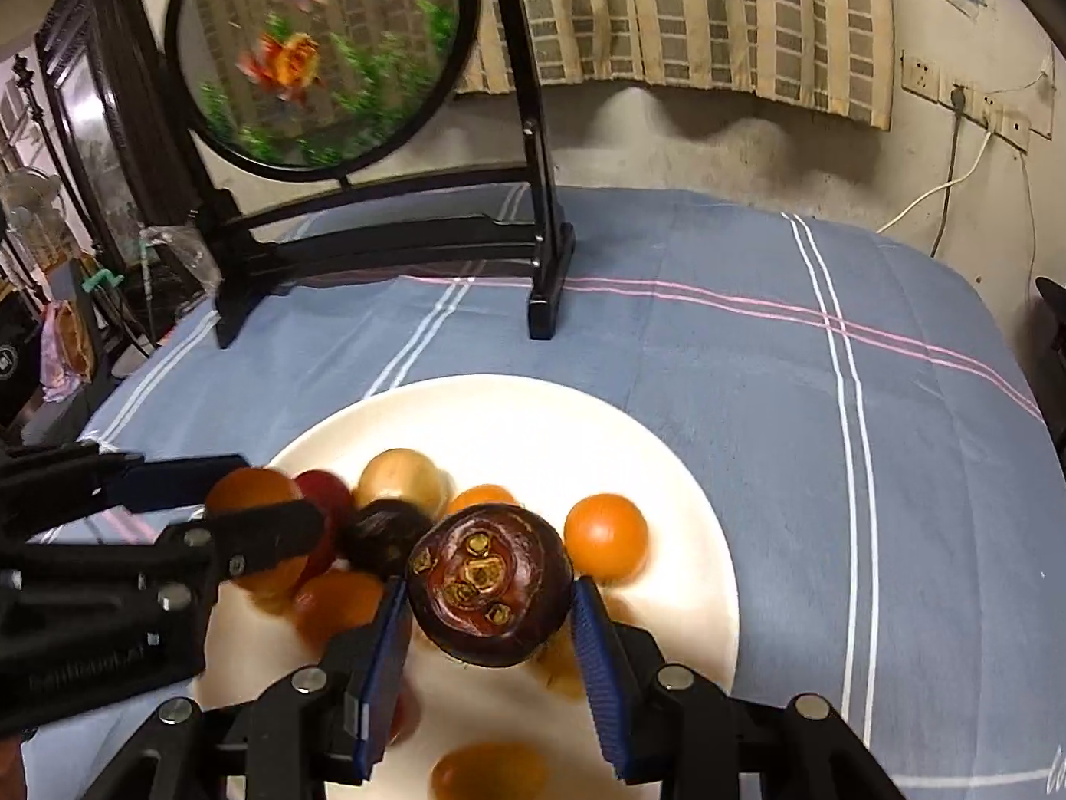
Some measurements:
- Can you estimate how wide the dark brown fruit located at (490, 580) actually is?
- About 41 mm
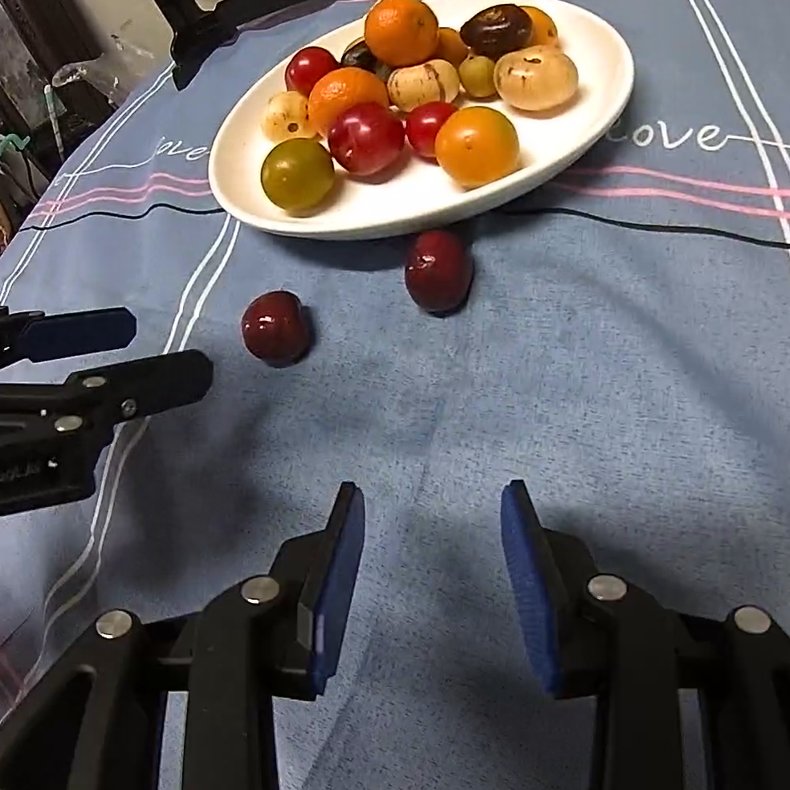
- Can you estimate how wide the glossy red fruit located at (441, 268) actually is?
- About 26 mm
